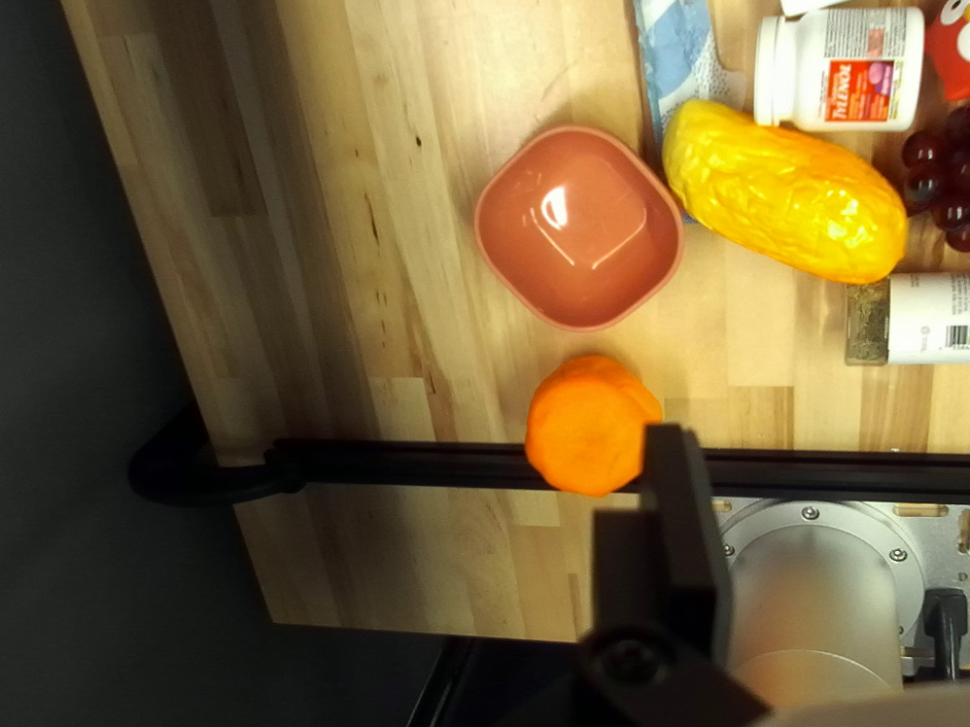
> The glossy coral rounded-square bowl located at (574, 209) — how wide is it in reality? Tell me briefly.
The glossy coral rounded-square bowl located at (574, 209) has a width of 95 mm.
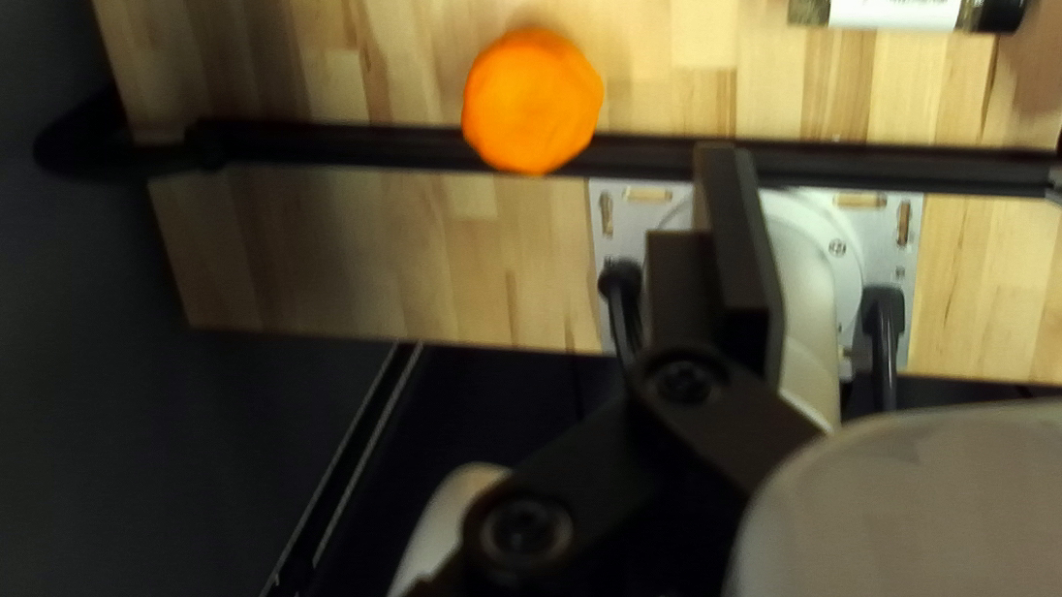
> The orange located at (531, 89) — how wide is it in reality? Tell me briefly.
The orange located at (531, 89) has a width of 69 mm.
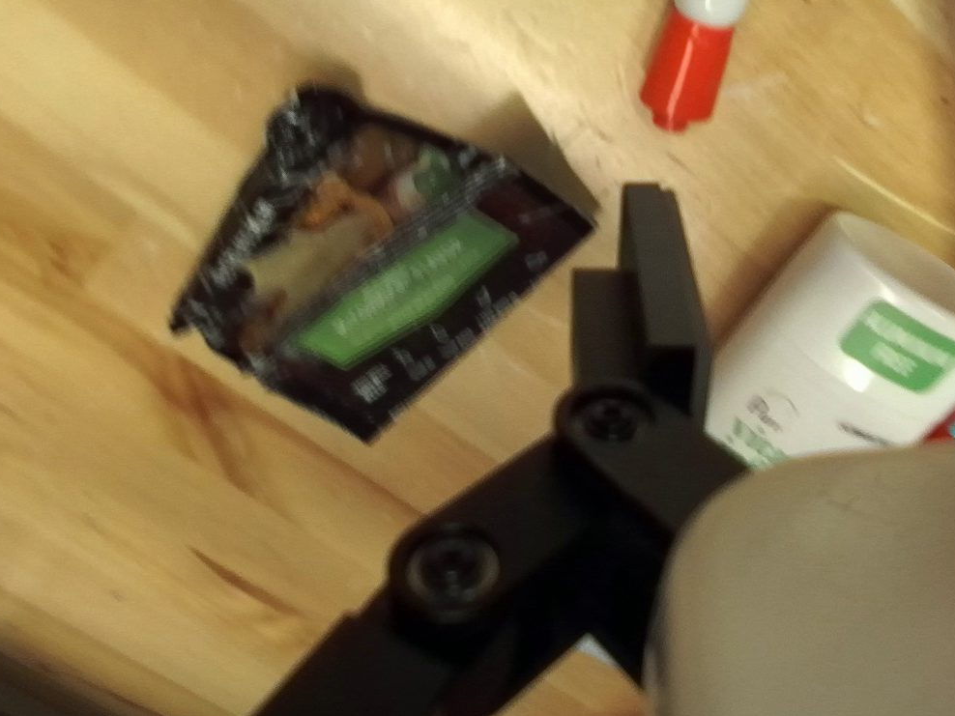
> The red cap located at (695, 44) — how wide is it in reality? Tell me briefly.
The red cap located at (695, 44) has a width of 17 mm.
